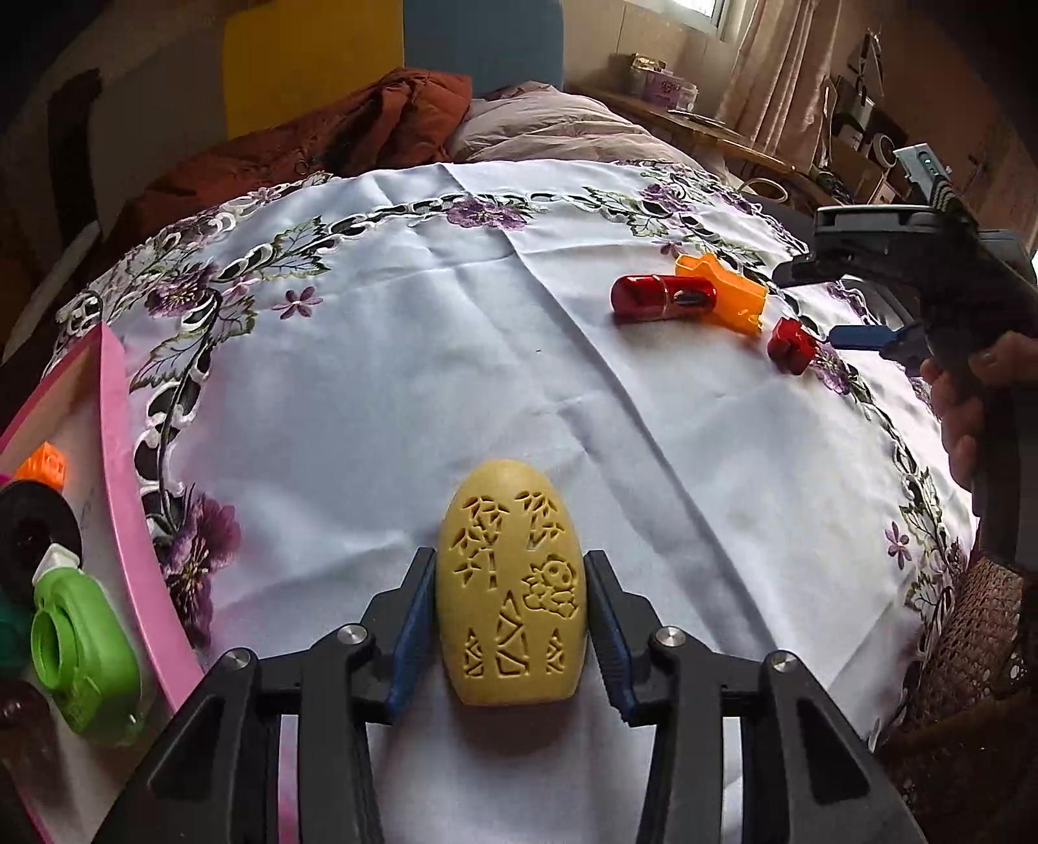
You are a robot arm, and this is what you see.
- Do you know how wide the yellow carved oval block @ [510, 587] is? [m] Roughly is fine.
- Approx. 0.04 m
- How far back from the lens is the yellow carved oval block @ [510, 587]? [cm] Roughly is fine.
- Approx. 10 cm
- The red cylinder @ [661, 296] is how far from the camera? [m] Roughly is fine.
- Approx. 0.19 m
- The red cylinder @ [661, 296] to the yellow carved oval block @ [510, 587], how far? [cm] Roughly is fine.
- Approx. 17 cm
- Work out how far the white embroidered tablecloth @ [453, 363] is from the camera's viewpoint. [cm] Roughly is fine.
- Approx. 17 cm
